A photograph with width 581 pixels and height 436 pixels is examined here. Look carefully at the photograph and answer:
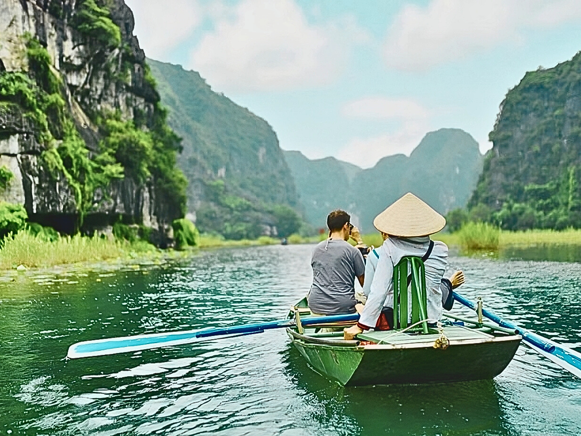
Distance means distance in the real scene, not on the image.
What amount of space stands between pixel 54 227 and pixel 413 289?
25.3 metres

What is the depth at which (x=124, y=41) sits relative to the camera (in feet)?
113

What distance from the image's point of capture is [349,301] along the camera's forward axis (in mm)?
6276

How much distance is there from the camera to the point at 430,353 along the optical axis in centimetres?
421

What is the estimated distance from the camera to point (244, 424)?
4215 millimetres

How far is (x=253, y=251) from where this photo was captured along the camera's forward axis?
47.2 metres

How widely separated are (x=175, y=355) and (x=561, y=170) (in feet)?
254

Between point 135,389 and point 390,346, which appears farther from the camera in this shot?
point 135,389

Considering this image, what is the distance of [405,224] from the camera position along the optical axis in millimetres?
4785

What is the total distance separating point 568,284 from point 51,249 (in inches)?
643

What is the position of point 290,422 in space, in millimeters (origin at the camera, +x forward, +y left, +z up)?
(4227, -4, -1585)

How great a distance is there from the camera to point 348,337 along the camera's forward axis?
4.93m

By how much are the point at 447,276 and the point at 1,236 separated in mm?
19931

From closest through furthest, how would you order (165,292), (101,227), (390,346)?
(390,346), (165,292), (101,227)

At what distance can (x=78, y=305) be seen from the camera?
10.8 m

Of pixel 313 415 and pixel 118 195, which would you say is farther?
pixel 118 195

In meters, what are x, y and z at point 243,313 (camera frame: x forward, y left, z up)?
(10.01, 0.86, -1.74)

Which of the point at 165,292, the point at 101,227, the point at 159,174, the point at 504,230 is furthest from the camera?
the point at 504,230

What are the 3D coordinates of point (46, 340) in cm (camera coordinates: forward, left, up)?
(753, 333, -167)

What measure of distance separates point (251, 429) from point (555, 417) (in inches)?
92.6

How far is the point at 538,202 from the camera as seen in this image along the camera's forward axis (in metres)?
72.0

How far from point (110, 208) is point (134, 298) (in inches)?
690

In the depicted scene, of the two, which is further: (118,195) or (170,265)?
(118,195)
